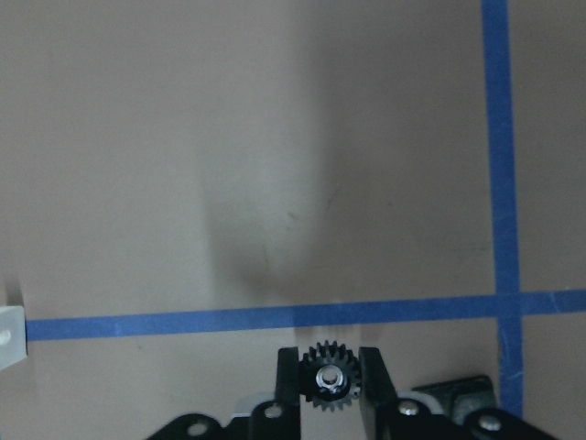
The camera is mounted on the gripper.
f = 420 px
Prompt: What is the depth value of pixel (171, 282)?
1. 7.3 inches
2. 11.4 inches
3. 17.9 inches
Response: 1.

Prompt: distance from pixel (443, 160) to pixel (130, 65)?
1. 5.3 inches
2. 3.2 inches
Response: 1.

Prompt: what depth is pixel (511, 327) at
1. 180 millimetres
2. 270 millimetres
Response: 1.

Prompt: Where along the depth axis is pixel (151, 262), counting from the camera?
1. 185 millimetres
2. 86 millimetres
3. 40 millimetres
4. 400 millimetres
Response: 1.

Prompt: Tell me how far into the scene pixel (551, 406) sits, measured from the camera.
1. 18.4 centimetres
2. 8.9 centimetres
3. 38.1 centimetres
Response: 1.

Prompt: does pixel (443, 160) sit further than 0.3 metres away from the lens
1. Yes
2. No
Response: 2.

